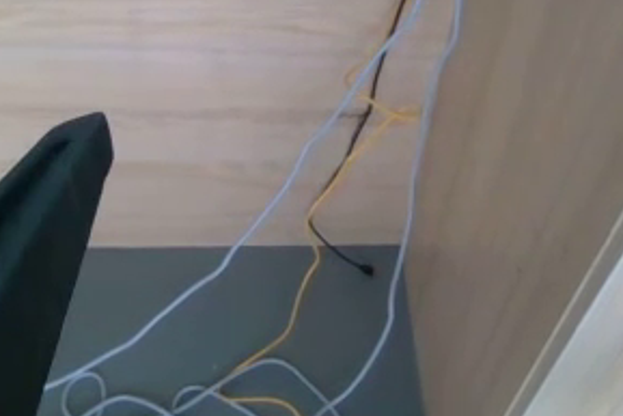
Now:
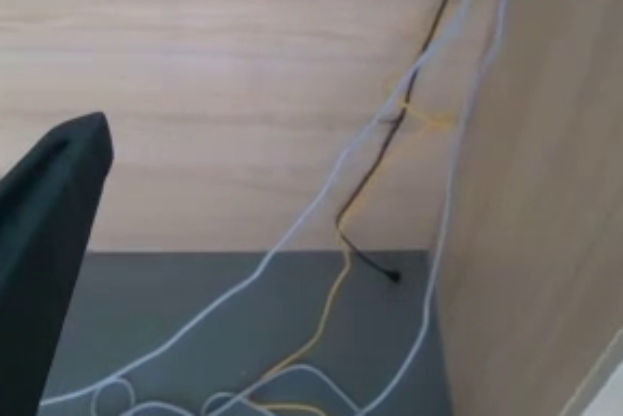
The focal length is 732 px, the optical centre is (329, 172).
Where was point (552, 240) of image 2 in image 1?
[506, 231]
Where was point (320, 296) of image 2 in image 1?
[292, 291]
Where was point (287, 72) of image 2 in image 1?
[253, 66]
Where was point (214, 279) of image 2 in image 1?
[181, 273]
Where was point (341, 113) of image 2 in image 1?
[308, 107]
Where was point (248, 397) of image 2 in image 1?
[219, 391]
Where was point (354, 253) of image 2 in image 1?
[326, 247]
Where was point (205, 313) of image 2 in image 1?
[177, 308]
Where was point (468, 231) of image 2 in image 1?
[435, 225]
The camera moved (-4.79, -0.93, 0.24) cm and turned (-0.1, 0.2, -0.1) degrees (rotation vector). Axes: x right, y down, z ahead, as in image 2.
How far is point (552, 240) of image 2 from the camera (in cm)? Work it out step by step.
Same point in image 1: (506, 231)
Lens distortion: small
Without the rotation = (506, 231) rotated by (0.1, -0.2, 0.1) degrees = (503, 230)
Disparity in x = 503 - 552 = -49 px
Pixels from centre = 503 - 329 = 174 px
Depth = (focal length × move right - pixels from centre × move ahead) / disparity = (732 × (-4.79) - 174 × 0.24) / (-49) = (-3506.28 - 41.76) / (-49) = -3548.04 / (-49) = 72.4 cm
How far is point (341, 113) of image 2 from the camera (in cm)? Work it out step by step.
Same point in image 1: (308, 107)
Lens distortion: small
Without the rotation = (308, 107) rotated by (0.1, -0.2, 0.1) degrees = (306, 106)
Disparity in x = 306 - 341 = -35 px
Pixels from centre = 306 - 329 = -23 px
Depth = (focal length × move right - pixels from centre × move ahead) / disparity = (732 × (-4.79) - (-23) × 0.24) / (-35) = (-3506.28 - (-5.52)) / (-35) = -3500.76 / (-35) = 100.0 cm
